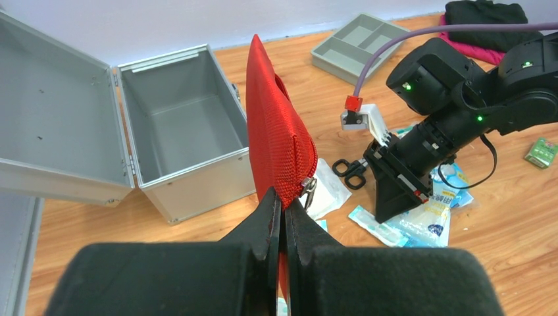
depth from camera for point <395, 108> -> 22.9in
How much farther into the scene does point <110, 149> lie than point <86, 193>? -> 2.8in
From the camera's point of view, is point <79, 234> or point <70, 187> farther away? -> Point <79, 234>
